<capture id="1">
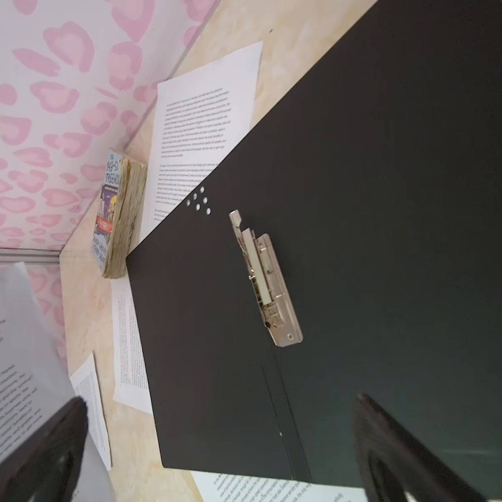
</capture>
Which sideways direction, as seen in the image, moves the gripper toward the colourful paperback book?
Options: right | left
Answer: left
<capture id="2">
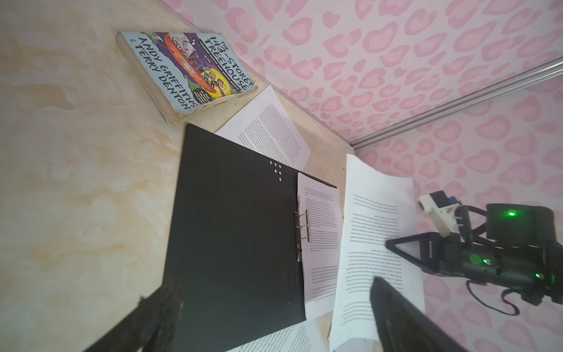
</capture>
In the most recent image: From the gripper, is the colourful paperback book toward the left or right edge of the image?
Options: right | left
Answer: left
